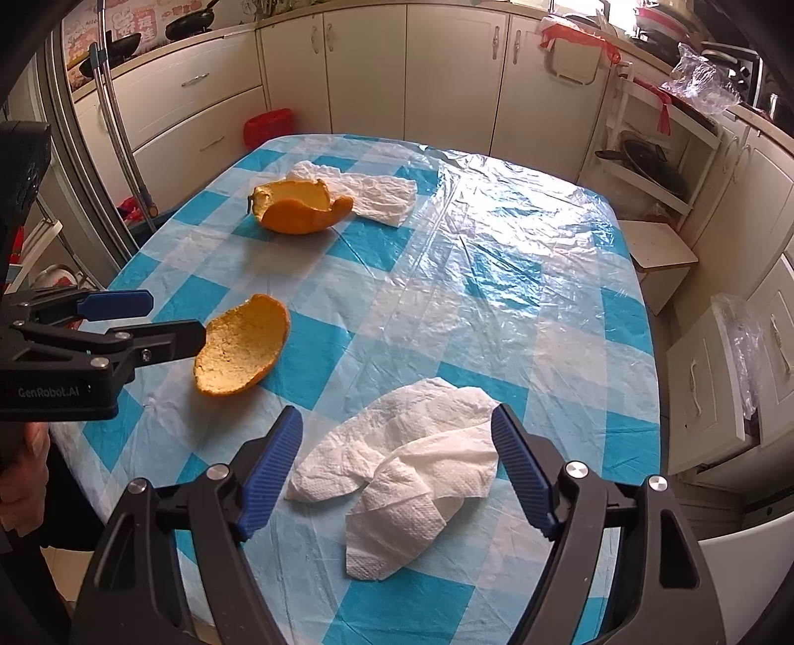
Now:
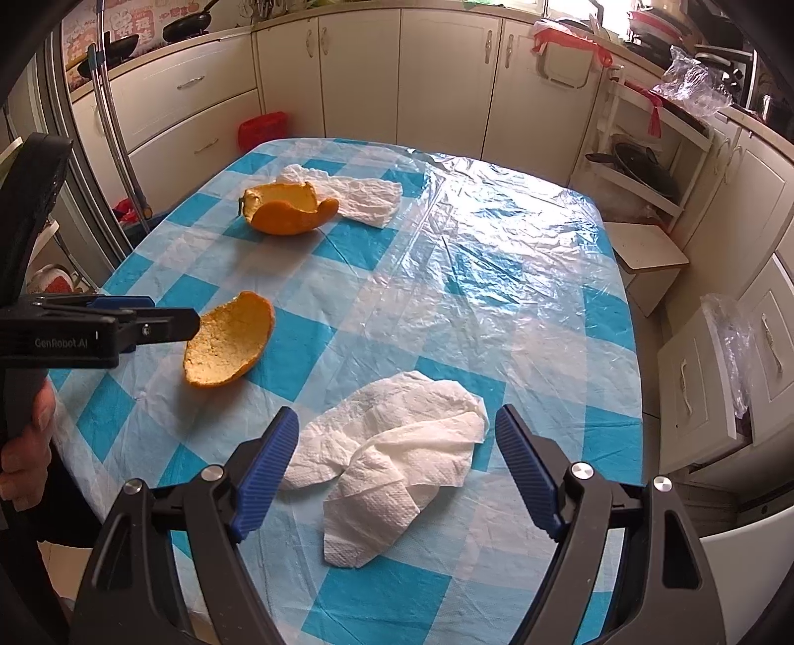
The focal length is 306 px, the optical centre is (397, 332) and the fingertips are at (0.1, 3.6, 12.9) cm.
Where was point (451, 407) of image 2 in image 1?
[475, 415]
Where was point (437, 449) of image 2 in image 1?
[463, 460]
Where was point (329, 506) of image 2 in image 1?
[351, 520]
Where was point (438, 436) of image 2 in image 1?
[463, 446]
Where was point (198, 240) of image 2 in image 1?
[207, 240]
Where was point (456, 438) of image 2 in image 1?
[481, 448]
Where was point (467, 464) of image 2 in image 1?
[492, 474]
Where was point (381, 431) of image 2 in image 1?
[405, 442]
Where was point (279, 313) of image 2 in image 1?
[294, 316]
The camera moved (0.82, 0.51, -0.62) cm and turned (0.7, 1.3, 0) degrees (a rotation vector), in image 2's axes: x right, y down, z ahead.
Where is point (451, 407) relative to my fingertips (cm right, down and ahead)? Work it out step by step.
In image 1: (475, 415)
Lens distortion: too large to triangulate
Depth by eye ≈ 15.4 cm
Right of the camera ≈ 2.8 cm
Down from the camera ≈ 3.9 cm
Offset = (right, down, depth) - fingertips = (2.8, 3.9, 15.4) - (0.1, 3.6, 12.9) = (2.7, 0.3, 2.5) cm
Between the fingers? no
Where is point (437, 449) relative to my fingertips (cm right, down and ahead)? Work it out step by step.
In image 1: (463, 460)
Lens distortion: too large to triangulate
Depth by eye ≈ 13.3 cm
Right of the camera ≈ 1.9 cm
Down from the camera ≈ 5.4 cm
Offset = (right, down, depth) - fingertips = (1.9, 5.4, 13.3) - (0.1, 3.6, 12.9) = (1.8, 1.8, 0.4) cm
Between the fingers? maybe
